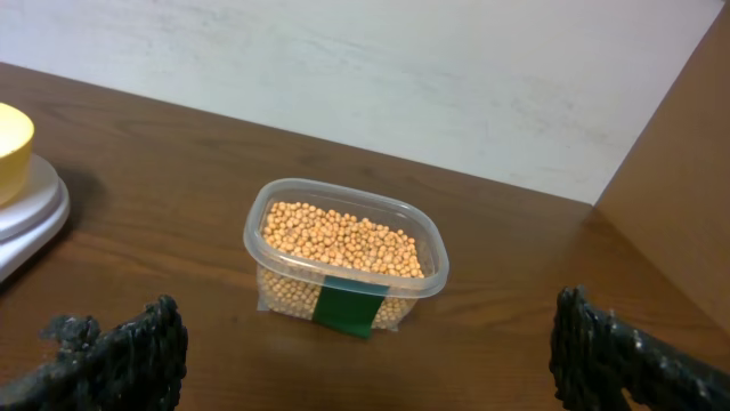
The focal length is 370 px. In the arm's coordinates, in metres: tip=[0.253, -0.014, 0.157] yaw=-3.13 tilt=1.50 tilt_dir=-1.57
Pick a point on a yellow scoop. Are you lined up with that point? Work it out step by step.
Yellow scoop: pixel (16, 125)
Where the gripper would land if lowered vertically: below the image
Error right in the image ≈ -0.252 m
Error up in the image ≈ 0.202 m
Image right, in the arm's axes = (cos(yaw), sin(yaw)) = (cos(-3.13), sin(-3.13)) = (-1.000, -0.012)
Image up, in the arm's axes = (-sin(yaw), cos(yaw)) = (0.012, -1.000)
Move = error right × image right + error up × image up = -0.252 × (-1.000, -0.012) + 0.202 × (0.012, -1.000) = (0.254, -0.199) m
Goal = tip + move = (0.253, -0.014) + (0.254, -0.199) = (0.507, -0.213) m
Length of the move = √(0.254² + (-0.199)²) = 0.323 m
Lined up (within 0.02 m)? 0.323 ≥ 0.02, so no
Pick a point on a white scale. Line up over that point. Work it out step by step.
White scale: pixel (34, 215)
Where the gripper would land if lowered vertically: below the image
Error right in the image ≈ -0.212 m
Error up in the image ≈ 0.155 m
Image right, in the arm's axes = (cos(yaw), sin(yaw)) = (cos(-3.13), sin(-3.13)) = (-1.000, -0.012)
Image up, in the arm's axes = (-sin(yaw), cos(yaw)) = (0.012, -1.000)
Move = error right × image right + error up × image up = -0.212 × (-1.000, -0.012) + 0.155 × (0.012, -1.000) = (0.214, -0.152) m
Goal = tip + move = (0.253, -0.014) + (0.214, -0.152) = (0.467, -0.166) m
Length of the move = √(0.214² + (-0.152)²) = 0.262 m
Lined up to begin with (within 0.02 m)? 0.262 ≥ 0.02, so no
